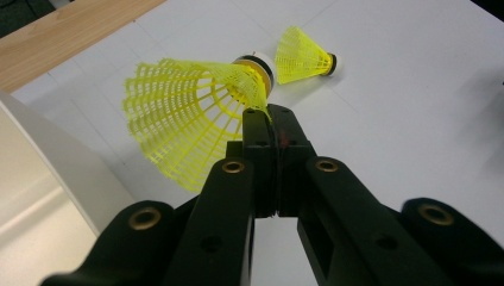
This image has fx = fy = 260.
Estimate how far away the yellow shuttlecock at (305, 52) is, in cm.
28.8
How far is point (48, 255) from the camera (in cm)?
23.8
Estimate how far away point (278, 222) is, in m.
0.267
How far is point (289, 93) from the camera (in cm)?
31.7
